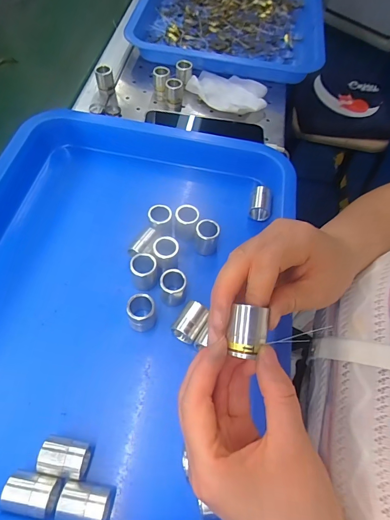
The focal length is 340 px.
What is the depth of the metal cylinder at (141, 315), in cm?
28.9
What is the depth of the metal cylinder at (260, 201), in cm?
36.7
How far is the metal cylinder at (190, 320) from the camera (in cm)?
29.1
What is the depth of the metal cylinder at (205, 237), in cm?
33.3
